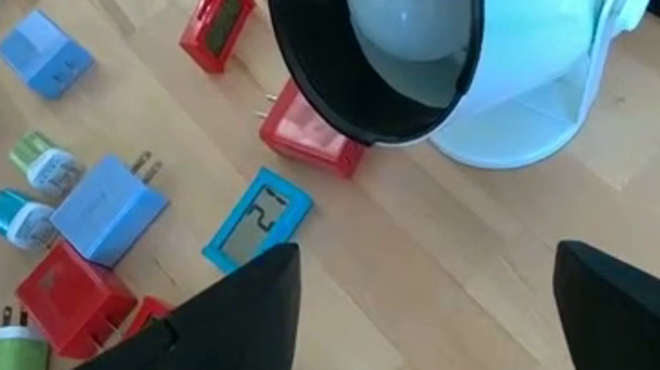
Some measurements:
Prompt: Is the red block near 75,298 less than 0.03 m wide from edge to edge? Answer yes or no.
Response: no

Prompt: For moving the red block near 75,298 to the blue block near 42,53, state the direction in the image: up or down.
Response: up

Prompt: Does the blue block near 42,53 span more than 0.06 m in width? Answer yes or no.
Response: no

